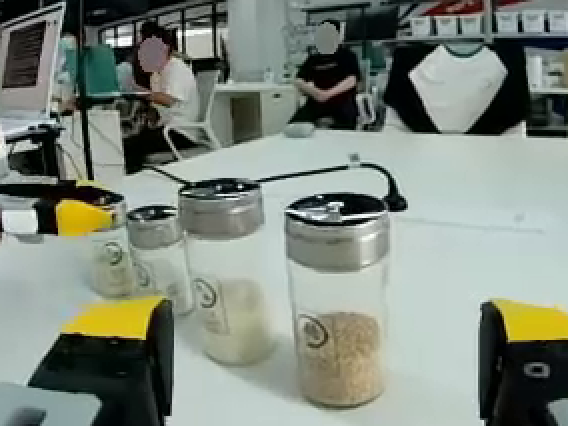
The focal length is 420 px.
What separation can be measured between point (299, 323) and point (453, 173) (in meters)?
0.559

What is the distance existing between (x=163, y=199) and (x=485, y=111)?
3.158ft

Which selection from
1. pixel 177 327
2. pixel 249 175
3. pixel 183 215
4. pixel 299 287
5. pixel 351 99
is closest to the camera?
pixel 299 287

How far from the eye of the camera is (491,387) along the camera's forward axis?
0.089 m

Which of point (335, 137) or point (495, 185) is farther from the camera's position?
point (335, 137)

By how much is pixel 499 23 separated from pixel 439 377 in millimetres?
5010

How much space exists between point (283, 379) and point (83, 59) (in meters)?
1.934

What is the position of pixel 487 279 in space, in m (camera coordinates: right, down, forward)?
(0.181, 0.068, 0.352)

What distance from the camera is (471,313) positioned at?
30.9 centimetres

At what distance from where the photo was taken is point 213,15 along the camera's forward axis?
536.6 centimetres

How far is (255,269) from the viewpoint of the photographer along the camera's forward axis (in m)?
0.265

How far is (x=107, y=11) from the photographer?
6.109 feet

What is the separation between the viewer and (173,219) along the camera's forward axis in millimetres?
319

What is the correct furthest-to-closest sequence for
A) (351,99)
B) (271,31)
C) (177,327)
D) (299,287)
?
(271,31)
(351,99)
(177,327)
(299,287)

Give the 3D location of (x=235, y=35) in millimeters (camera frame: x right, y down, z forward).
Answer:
(-708, -2400, 5378)

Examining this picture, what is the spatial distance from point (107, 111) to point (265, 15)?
146.83 inches

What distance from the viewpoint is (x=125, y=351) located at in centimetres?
9.2

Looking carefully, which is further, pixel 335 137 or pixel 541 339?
pixel 335 137

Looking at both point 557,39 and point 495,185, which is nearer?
point 495,185

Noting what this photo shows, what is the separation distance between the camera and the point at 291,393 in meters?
0.253

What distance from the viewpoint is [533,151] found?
2.580 ft

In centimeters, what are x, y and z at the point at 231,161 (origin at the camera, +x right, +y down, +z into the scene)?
(-11.7, -11.2, 92.0)

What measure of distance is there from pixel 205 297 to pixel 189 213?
2.23 inches
